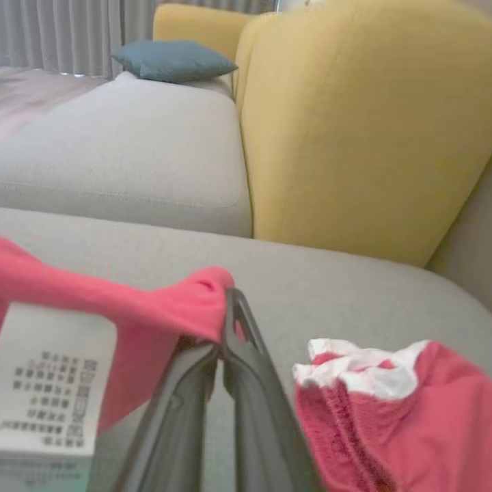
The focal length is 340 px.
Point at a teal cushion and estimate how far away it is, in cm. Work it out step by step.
Location: (175, 62)
Opposite edges: (117, 61), (232, 61)
Size in pixels = 232 - 117 = 115 px
Actual size: about 54.2 cm
Distance from the camera = focal length * actual size / size in pixels = 340 * 54.2 / 115 = 160.2 cm
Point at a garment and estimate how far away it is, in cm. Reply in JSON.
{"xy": [415, 426], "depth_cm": 20.6}
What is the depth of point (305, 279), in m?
0.389
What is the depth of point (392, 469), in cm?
17.5
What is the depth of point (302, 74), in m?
0.483
